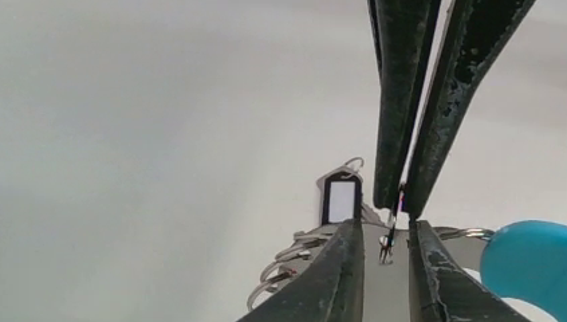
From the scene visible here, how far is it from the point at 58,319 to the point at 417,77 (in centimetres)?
24.3

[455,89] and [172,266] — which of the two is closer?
[455,89]

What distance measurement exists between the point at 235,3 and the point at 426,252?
421mm

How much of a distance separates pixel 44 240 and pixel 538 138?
11.91 inches

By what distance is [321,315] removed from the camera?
8.5cm

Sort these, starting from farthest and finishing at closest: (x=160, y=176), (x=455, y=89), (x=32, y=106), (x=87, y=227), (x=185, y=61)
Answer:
(x=185, y=61) → (x=32, y=106) → (x=160, y=176) → (x=87, y=227) → (x=455, y=89)

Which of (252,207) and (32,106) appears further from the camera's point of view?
(32,106)

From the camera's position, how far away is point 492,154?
35.9cm

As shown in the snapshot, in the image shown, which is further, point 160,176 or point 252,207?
point 160,176

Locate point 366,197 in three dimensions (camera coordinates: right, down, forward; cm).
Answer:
(5.0, 2.2, 34.1)

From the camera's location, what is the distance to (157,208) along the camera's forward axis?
34.4cm

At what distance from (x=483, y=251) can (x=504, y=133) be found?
251 mm

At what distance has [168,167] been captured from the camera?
367 mm

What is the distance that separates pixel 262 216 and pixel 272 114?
8.8 centimetres

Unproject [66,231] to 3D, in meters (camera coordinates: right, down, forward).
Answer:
(-0.114, 0.038, 0.337)

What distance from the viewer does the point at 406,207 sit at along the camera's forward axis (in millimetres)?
135

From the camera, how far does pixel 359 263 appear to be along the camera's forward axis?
0.119m

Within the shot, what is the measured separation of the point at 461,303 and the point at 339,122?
0.305 m

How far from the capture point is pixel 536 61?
1.406 ft

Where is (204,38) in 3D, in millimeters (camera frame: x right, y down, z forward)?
(-58, -94, 464)

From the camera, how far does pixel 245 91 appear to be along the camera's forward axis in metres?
0.415

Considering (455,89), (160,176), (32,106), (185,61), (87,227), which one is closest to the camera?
(455,89)

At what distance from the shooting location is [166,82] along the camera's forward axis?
0.427 meters
